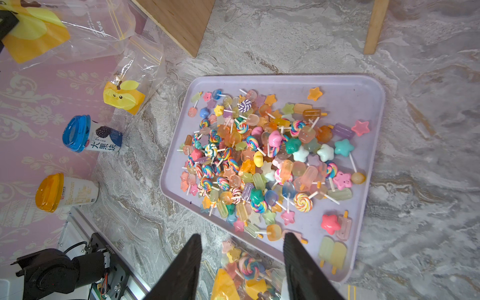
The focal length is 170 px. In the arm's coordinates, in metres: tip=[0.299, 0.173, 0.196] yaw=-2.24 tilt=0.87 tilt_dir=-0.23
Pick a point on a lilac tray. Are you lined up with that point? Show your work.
Lilac tray: pixel (352, 99)
Where the gripper would land if it went straight down: (297, 219)
Gap right in the picture ≈ 0.095 m
Gap up in the picture ≈ 0.158 m
Picture right, in the arm's axes = (cos(yaw), sin(yaw)) = (cos(-2.24), sin(-2.24)) = (-0.620, -0.784)
Picture up, in the arm's axes = (-sin(yaw), cos(yaw)) = (0.784, -0.620)
Move = gap right × picture right + gap up × picture up = 0.095 × (-0.620, -0.784) + 0.158 × (0.784, -0.620) = (0.065, -0.172) m
Goal = tip + move = (0.299, 0.173) + (0.065, -0.172) = (0.364, 0.001) m
Length of the move = √(0.065² + (-0.172)²) = 0.184 m
Lined up (within 0.02 m)? 0.184 ≥ 0.02, so no
